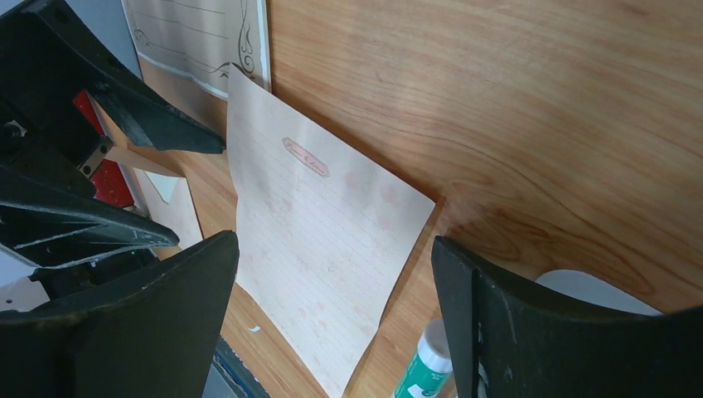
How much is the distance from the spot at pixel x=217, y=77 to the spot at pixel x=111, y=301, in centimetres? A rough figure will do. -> 17 cm
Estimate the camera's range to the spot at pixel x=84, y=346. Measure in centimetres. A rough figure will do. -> 6 cm
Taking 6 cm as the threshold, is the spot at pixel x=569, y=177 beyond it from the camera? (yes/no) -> yes
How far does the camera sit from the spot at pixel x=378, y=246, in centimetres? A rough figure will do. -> 17 cm
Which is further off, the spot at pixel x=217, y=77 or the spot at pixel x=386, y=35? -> the spot at pixel x=217, y=77
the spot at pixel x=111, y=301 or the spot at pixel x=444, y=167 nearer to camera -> the spot at pixel x=111, y=301
